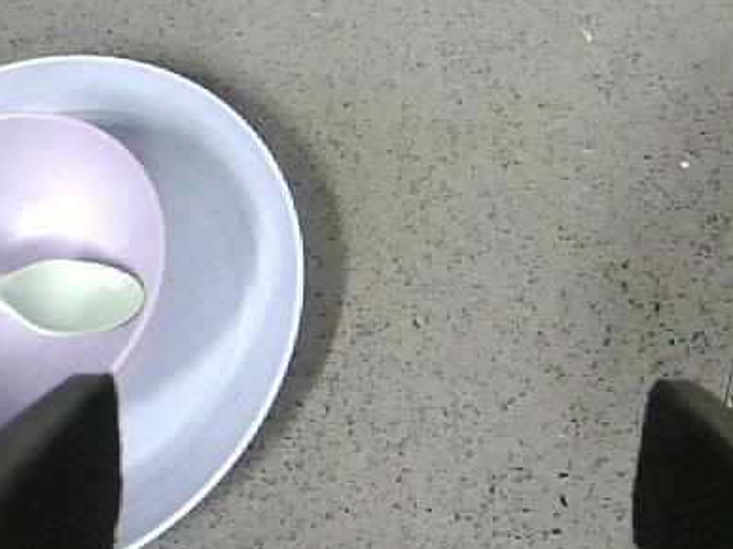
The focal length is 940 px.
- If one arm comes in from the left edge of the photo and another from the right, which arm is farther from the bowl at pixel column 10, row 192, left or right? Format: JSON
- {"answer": "right"}
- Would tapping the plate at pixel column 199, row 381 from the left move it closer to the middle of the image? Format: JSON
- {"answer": "yes"}
